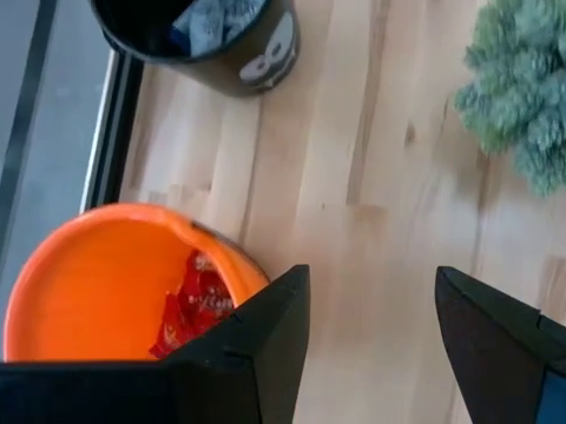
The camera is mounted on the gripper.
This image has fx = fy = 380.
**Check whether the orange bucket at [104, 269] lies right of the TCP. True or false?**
False

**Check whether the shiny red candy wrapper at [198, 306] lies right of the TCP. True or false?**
False

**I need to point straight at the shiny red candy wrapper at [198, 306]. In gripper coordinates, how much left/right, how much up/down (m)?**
It's 0.129 m to the left and 0.126 m down.

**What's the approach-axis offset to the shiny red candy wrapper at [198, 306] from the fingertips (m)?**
Estimated 0.177 m.

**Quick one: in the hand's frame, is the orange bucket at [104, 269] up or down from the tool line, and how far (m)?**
The gripper's vertical error to the orange bucket at [104, 269], expressed in its own frame, is 0.079 m down.

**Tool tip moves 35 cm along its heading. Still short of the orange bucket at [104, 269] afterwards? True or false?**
False

